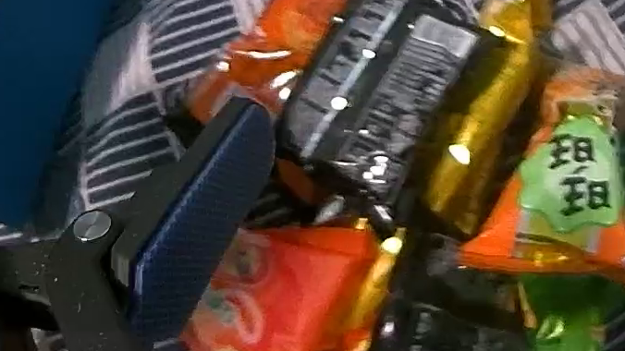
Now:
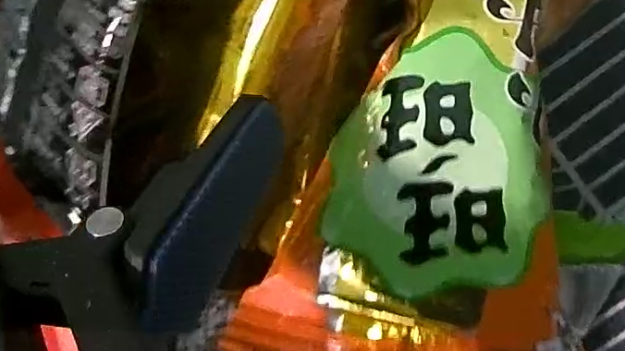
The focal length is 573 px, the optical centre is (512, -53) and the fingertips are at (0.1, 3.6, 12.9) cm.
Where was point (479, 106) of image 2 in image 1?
[596, 147]
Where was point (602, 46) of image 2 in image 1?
out of view
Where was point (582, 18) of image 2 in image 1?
out of view
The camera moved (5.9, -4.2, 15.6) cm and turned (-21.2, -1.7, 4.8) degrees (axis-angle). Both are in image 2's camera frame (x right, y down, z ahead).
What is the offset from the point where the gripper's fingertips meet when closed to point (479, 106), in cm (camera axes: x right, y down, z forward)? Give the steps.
Match in image 1: (596, 147)
Lens distortion: too large to triangulate
Depth ≈ 11.8 cm
Right of the camera = (x - centre x) × depth / focal length = (479 - 512) × 11.8 / 573 = -0.7 cm
Down from the camera = (y - centre y) × depth / focal length = (106 - (-53)) × 11.8 / 573 = 3.3 cm
Offset = (right, down, depth) - fingertips = (-0.7, 3.3, 11.8) - (0.1, 3.6, 12.9) = (-0.8, -0.3, -1.1) cm
Between the fingers? yes
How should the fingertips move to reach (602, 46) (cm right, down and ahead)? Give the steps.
Match in image 1: out of view, so can't triangulate
Depth ≈ 19.2 cm
Right of the camera = (x - centre x) × depth / focal length = (602 - 512) × 19.2 / 573 = 3.0 cm
Down from the camera = (y - centre y) × depth / focal length = (46 - (-53)) × 19.2 / 573 = 3.3 cm
Offset = (right, down, depth) - fingertips = (3.0, 3.3, 19.2) - (0.1, 3.6, 12.9) = (2.9, -0.3, 6.3) cm
Between the fingers? no
